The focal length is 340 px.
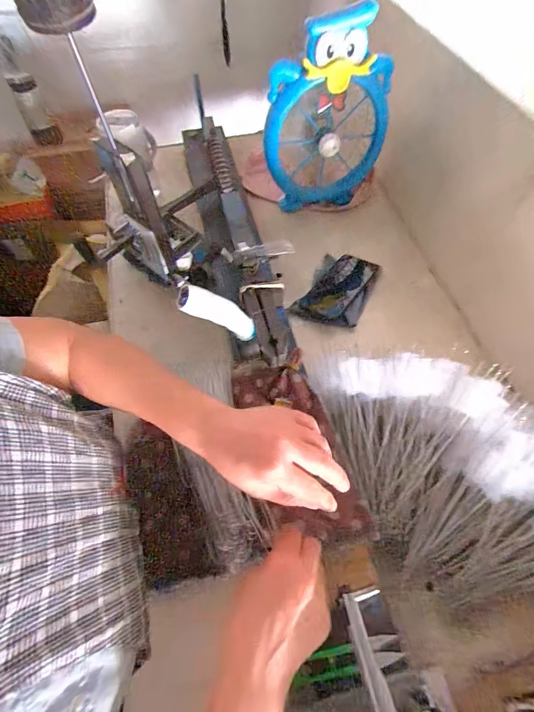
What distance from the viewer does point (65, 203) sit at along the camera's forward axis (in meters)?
1.12

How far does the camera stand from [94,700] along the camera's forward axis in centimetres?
22.4

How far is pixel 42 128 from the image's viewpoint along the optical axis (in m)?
1.00

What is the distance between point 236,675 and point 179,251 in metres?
0.51

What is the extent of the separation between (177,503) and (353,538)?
0.708ft

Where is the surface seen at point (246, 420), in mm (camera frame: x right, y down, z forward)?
(-18, 59, 306)

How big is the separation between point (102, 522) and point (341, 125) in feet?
2.42

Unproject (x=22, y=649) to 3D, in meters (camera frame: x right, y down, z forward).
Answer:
(-0.144, 0.172, 0.198)

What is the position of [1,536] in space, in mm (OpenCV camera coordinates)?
(-164, 112, 208)

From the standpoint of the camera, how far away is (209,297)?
1.049ft

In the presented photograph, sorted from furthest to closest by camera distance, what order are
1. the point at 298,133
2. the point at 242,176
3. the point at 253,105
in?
the point at 253,105, the point at 242,176, the point at 298,133

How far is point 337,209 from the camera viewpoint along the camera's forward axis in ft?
2.43

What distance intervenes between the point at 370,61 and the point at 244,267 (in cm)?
40.6

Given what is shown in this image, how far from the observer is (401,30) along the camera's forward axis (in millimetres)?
507

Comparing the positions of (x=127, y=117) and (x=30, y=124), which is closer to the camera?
(x=127, y=117)

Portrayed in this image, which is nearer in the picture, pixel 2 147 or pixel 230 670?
pixel 230 670

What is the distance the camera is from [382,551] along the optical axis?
1.350ft

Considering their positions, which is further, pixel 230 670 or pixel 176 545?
pixel 176 545

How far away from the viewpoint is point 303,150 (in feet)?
2.18

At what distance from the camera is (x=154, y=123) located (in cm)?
108.0

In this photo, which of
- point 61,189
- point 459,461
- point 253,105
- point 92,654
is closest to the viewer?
point 92,654

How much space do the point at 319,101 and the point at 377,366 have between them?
487 millimetres

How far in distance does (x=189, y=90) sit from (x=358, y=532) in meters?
1.20
